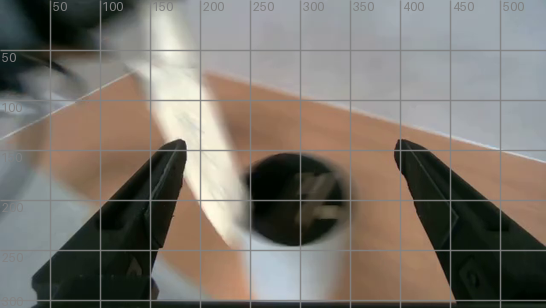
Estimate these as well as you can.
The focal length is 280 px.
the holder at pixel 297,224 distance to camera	33.1 centimeters
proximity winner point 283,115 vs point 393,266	point 393,266
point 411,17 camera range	57.6 centimeters
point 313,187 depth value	37.0 centimeters
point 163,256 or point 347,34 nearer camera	point 163,256
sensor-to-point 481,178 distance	58.4 centimeters
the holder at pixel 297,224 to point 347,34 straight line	52.6 centimeters
